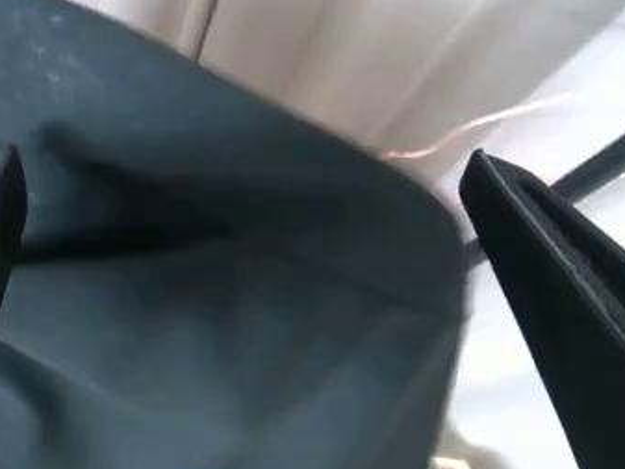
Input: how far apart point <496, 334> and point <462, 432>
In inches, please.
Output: Around 14.5 in, point to point.
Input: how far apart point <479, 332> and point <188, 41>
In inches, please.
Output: Around 27.7 in, point to point.
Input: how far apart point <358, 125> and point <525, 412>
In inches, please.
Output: Around 25.5 in, point to point.
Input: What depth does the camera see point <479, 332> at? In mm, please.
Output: Roughly 1109 mm.
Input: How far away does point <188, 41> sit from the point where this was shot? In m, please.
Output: Approximately 0.942 m.
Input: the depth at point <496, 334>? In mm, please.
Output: I'd estimate 1099 mm.
